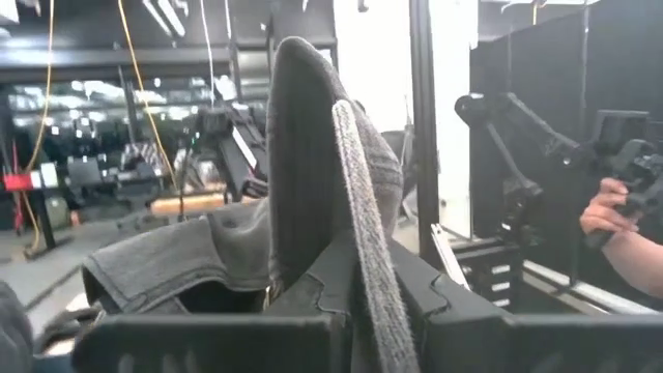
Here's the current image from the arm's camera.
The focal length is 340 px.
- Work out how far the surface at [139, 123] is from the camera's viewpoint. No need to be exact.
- Approximately 4.1 meters.
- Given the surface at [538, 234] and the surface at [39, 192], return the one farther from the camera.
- The surface at [39, 192].
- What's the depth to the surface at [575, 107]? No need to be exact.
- Approximately 2.0 meters.
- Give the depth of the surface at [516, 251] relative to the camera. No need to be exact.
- Approximately 0.8 meters.
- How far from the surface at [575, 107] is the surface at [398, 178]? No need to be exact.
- Approximately 2.3 meters.
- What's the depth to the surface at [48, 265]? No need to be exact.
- Approximately 3.2 meters.
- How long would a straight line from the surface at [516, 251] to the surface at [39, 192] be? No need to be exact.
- Approximately 4.8 meters.
